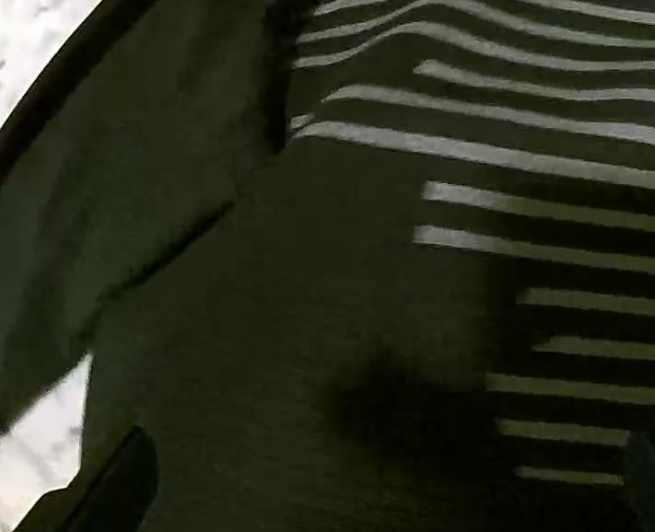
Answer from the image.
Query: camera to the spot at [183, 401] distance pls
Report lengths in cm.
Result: 22.9 centimeters
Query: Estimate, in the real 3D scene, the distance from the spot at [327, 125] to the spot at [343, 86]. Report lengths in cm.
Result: 1.9 centimeters
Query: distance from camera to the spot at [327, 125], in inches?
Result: 9.2 inches
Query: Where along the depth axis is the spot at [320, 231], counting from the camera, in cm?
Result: 22.6 centimeters
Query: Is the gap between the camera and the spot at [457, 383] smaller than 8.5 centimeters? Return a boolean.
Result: false
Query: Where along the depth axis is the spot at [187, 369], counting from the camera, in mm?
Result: 231 millimeters
